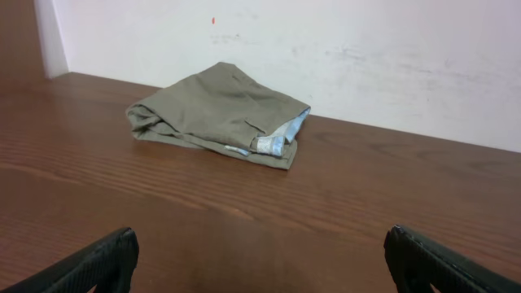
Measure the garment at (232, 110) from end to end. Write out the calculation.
True size: about 26.2 cm
Opposite edges: (152, 94), (300, 125)
Size in pixels = sqrt((300 - 152)^2 + (125 - 94)^2) = 151 px
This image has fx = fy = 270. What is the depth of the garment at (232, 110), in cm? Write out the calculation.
Distance from the camera = focal length * true size / size in pixels = 270 * 26.2 / 151 = 46.8 cm
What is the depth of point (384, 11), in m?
0.489
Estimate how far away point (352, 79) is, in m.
0.559
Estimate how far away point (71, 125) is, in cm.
44.2
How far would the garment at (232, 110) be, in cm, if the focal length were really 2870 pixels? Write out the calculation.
Distance from the camera = focal length * true size / size in pixels = 2870 * 26.2 / 151 = 498.0 cm
